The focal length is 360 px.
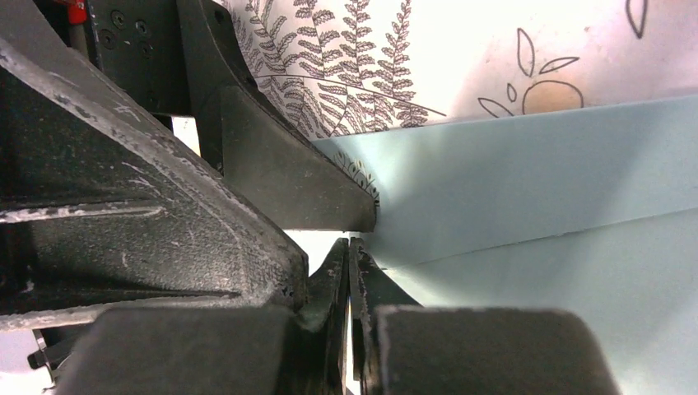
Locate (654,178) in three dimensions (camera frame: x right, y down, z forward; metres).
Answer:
(0.061, -0.005, 0.071)

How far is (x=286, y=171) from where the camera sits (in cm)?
14.0

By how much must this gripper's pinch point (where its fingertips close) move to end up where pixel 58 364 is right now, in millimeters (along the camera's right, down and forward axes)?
(-242, 116, 141)

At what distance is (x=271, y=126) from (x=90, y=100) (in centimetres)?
7.2

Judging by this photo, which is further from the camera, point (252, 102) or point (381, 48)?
point (252, 102)

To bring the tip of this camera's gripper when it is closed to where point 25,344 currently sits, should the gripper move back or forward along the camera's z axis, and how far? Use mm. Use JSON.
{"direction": "forward", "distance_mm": 134}

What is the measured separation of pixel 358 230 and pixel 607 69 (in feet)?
0.294

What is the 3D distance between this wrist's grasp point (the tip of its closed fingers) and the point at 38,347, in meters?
0.304

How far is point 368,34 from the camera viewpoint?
0.361ft

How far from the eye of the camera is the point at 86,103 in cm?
6.9

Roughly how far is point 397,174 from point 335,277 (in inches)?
1.69

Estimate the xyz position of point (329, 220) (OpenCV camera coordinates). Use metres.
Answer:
(-0.009, 0.008, 0.138)

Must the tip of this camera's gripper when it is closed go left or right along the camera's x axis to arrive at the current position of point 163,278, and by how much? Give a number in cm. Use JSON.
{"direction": "left", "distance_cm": 4.1}

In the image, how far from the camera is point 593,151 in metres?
0.077

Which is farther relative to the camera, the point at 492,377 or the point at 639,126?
the point at 639,126

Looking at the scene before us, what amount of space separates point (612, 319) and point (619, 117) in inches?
1.96

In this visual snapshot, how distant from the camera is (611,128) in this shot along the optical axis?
7.3 centimetres

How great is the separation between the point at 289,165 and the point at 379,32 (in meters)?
0.059

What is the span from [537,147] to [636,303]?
42 mm

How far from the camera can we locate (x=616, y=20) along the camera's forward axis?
0.066 metres

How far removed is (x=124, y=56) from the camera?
12.5cm

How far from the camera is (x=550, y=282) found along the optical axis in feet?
0.311

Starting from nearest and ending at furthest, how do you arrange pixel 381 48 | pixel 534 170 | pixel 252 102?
pixel 534 170
pixel 381 48
pixel 252 102

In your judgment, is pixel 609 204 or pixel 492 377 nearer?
pixel 492 377

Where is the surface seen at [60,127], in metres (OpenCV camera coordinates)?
(-0.064, -0.016, 0.077)

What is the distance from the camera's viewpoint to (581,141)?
0.078 m

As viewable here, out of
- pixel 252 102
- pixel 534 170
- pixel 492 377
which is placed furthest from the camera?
pixel 252 102
